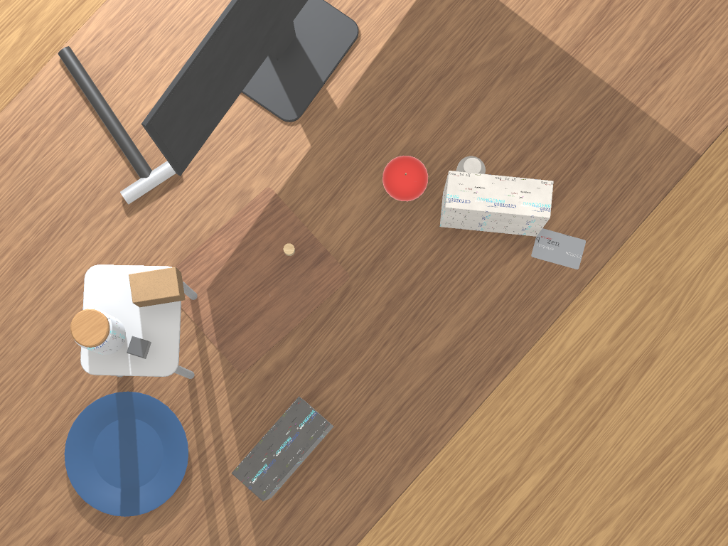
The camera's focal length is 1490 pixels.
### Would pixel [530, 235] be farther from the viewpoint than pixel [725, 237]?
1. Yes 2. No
2

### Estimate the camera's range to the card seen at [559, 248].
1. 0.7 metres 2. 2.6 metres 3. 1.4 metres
2

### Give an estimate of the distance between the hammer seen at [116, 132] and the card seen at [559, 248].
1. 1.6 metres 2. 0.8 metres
2

